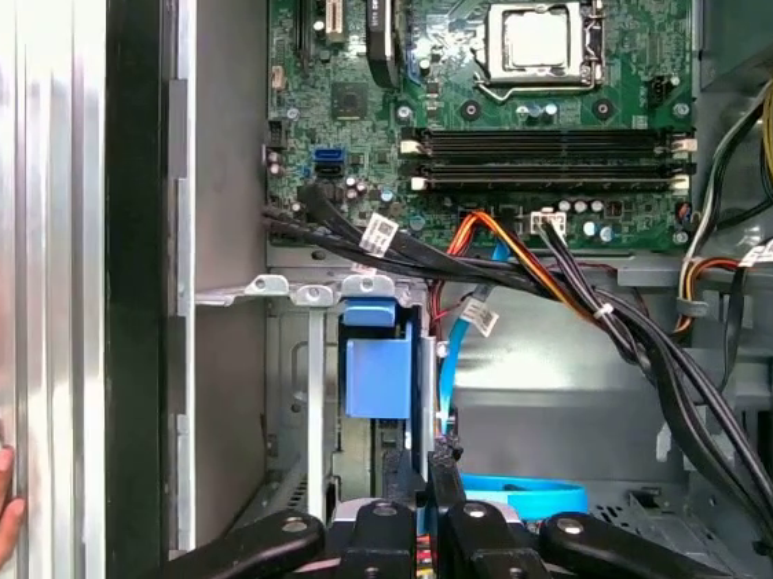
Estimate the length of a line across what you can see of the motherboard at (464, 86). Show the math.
Actual span ≈ 24.2 cm
Edge pixels: (270, 86), (692, 86)
Span in pixels = 692 - 270 = 422 px
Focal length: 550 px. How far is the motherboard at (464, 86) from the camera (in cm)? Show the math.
Distance from the camera = focal length * actual span / span in pixels = 550 * 24.2 / 422 = 31.5 cm
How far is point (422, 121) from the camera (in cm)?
31.8
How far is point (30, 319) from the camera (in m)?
0.360
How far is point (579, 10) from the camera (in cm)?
30.8
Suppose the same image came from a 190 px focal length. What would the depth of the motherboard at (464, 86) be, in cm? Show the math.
Distance from the camera = focal length * actual span / span in pixels = 190 * 24.2 / 422 = 10.9 cm
